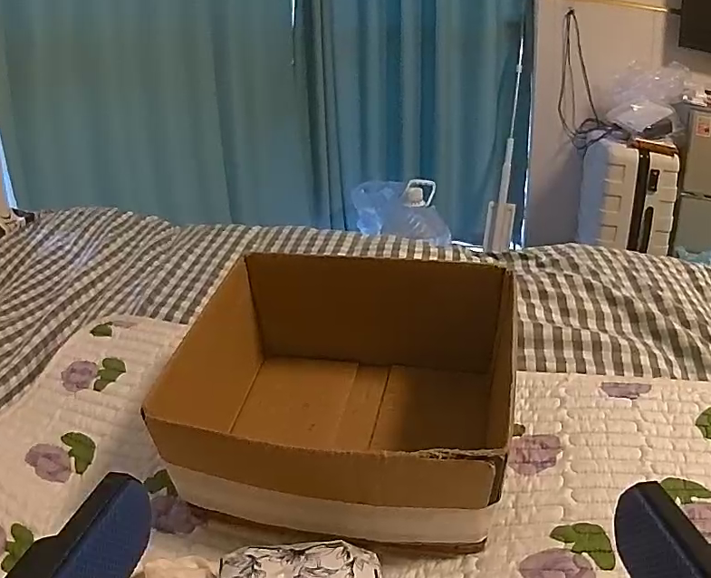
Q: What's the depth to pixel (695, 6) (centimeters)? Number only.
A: 160.2
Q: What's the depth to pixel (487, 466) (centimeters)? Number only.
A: 27.6
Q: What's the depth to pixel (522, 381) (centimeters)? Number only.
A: 47.1
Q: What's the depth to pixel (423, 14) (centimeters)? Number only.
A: 203.5
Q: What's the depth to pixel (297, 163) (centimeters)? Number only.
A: 221.4
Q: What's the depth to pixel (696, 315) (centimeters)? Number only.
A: 53.5
